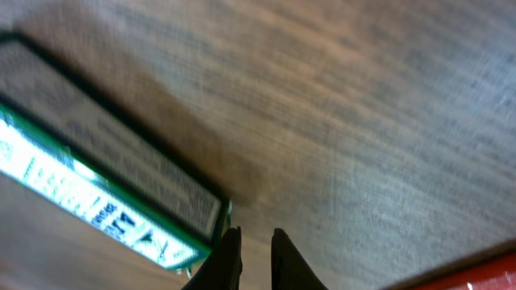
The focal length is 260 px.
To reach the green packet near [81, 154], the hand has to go left.
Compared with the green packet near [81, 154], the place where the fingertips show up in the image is lower.
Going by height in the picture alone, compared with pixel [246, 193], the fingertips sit lower.
